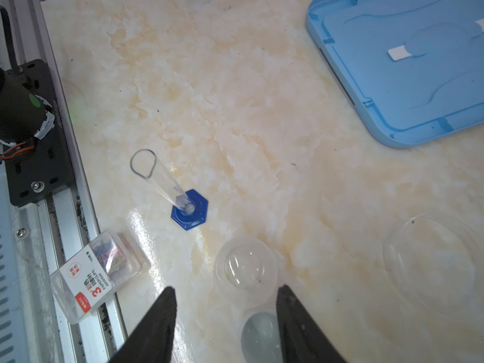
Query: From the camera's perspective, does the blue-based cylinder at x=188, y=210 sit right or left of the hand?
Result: Left.
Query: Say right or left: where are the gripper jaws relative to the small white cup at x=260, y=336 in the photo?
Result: Left.
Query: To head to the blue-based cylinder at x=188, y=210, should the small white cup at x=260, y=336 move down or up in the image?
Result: Up.
